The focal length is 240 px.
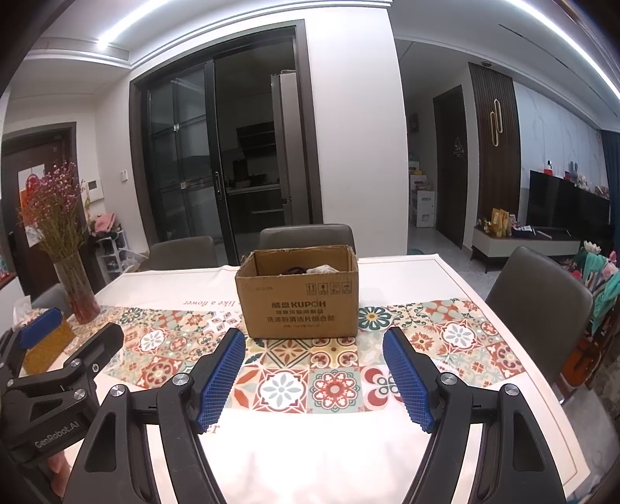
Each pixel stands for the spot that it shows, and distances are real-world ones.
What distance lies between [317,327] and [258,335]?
0.130 metres

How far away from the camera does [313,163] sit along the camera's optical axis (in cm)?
144.3

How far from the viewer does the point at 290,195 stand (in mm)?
1788

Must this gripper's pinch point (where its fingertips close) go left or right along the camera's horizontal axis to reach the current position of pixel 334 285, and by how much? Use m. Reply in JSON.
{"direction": "right", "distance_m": 0.037}

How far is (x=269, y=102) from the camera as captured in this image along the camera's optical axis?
9.801ft

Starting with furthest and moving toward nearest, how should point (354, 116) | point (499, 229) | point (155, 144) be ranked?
point (499, 229), point (155, 144), point (354, 116)

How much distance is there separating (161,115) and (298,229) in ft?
5.718

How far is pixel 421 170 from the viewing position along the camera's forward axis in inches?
142.32

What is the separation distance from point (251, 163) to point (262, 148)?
33.3 cm

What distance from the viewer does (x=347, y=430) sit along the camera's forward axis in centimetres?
28.9

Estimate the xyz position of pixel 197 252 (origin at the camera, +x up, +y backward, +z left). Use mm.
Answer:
(59, -915, 488)

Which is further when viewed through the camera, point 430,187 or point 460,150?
point 430,187

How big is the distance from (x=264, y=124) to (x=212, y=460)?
3.880 m

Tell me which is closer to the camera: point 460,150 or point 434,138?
point 460,150

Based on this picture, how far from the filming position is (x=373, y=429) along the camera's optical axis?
0.934 feet

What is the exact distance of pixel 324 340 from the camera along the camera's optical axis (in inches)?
18.87

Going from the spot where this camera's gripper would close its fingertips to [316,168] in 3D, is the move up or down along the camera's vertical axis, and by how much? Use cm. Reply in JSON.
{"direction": "up", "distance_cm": 67.7}

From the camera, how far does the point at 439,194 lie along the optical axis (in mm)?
3182

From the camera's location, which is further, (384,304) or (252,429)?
(384,304)

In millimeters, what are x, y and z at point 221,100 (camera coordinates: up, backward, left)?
(2607, -2861, 1436)

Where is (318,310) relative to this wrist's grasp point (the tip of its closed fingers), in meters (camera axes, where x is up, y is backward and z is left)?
(-0.046, -0.321, -0.008)

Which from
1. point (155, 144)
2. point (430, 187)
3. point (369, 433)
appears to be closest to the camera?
point (369, 433)

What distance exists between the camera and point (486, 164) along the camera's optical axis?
189.8 cm

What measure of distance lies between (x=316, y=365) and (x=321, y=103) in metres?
1.489

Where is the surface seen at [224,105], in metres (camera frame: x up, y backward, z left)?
(2.611, -3.014, 1.433)

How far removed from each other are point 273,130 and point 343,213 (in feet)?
8.299

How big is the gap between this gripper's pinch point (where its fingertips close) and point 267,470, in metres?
0.270
